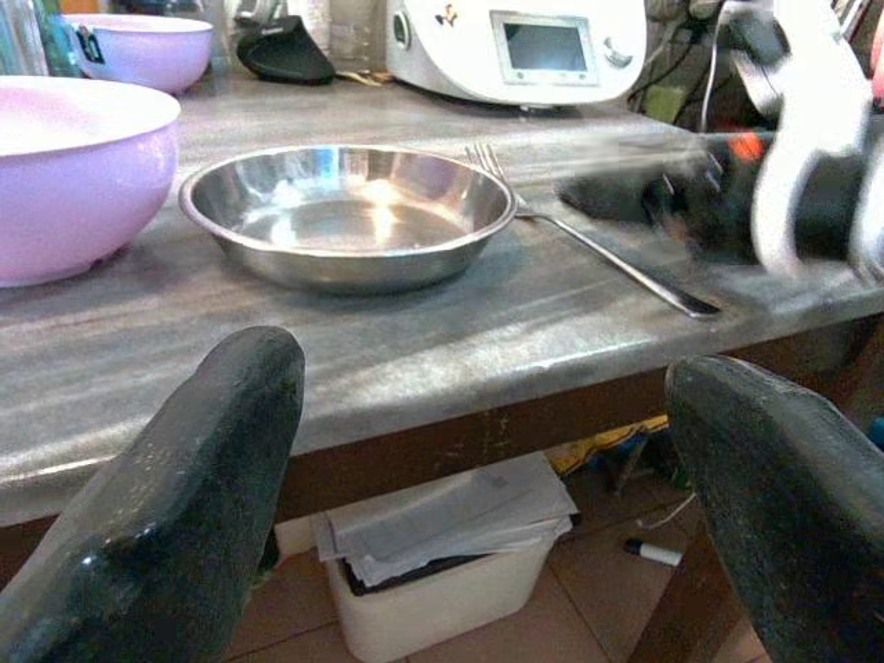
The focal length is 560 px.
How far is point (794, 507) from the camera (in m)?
0.066
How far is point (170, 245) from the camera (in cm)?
26.7
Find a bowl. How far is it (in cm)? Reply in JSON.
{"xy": [344, 207], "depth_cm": 30.4}
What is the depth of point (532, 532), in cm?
73.8
